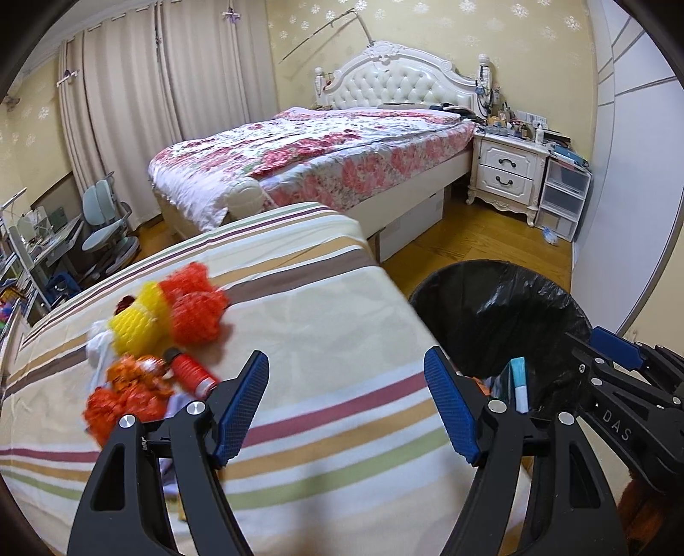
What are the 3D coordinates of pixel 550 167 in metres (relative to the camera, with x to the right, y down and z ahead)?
(1.321, -0.773, 1.164)

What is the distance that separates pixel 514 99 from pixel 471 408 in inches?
89.91

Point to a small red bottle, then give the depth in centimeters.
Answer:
[190, 371], 15.6 centimeters

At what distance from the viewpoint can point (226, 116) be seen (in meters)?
2.231

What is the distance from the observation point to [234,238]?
1.101ft

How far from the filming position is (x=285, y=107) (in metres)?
2.684

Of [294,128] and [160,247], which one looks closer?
[294,128]

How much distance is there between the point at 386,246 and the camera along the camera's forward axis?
1.241m

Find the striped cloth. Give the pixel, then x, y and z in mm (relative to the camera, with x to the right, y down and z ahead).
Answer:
[325, 325], at (-16, 30, 208)

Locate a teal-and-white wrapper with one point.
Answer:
(518, 383)

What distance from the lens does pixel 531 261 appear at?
1.196 m

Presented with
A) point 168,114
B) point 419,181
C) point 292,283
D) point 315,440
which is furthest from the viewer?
point 168,114

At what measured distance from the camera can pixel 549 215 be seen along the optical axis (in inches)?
52.41

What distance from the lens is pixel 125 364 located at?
0.141 meters

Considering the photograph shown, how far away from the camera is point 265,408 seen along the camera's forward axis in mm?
156

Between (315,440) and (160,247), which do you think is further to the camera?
(160,247)

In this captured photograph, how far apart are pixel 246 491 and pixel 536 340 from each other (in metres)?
0.412

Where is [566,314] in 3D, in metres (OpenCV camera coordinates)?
(0.321, 0.039, 0.280)

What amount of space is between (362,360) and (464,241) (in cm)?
141.4

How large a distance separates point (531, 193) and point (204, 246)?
1.833 meters
